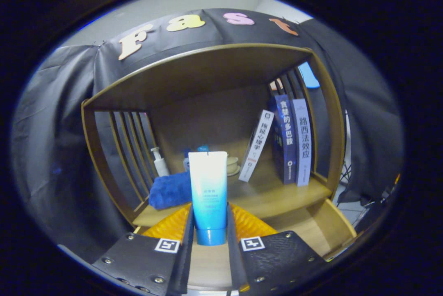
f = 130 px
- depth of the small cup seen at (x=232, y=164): 460 millimetres
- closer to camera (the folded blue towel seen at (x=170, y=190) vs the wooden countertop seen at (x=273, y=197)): the wooden countertop
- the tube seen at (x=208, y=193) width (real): 32 millimetres
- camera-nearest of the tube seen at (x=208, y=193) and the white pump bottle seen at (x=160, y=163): the tube
